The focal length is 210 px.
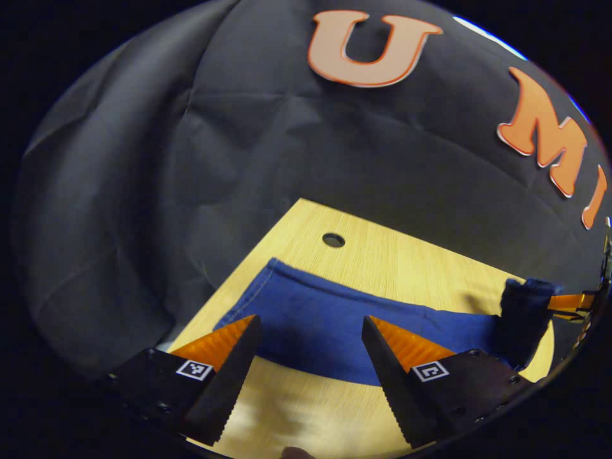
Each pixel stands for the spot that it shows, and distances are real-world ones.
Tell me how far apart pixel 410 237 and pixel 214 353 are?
617 mm

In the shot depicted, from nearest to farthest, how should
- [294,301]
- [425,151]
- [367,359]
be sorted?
[367,359] → [294,301] → [425,151]

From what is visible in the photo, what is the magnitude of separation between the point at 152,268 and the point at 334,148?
0.720m

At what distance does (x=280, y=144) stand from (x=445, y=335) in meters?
0.616

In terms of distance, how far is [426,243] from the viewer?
559 millimetres

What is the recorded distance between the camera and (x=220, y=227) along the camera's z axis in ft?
2.100

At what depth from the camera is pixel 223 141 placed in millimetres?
473

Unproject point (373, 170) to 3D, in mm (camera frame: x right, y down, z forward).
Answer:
(165, -167, 467)

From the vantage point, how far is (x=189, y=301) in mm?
754

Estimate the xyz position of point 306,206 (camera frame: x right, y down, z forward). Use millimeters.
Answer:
(1, -77, 604)

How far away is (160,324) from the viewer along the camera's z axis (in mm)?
644

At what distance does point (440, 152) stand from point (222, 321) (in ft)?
1.832

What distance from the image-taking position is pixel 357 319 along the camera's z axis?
0.288 meters

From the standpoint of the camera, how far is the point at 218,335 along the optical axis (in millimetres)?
104

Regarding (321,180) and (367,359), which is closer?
(367,359)

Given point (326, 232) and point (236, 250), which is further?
point (236, 250)

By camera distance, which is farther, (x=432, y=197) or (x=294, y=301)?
(x=432, y=197)

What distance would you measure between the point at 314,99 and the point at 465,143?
36.3 centimetres

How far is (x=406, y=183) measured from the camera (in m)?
0.452

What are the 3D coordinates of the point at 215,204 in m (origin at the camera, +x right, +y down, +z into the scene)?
(-0.285, -0.091, 0.596)

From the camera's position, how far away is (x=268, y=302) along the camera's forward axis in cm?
29.3

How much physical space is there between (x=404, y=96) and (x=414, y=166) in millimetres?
192

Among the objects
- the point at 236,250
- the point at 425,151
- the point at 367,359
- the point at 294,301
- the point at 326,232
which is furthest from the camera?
the point at 236,250
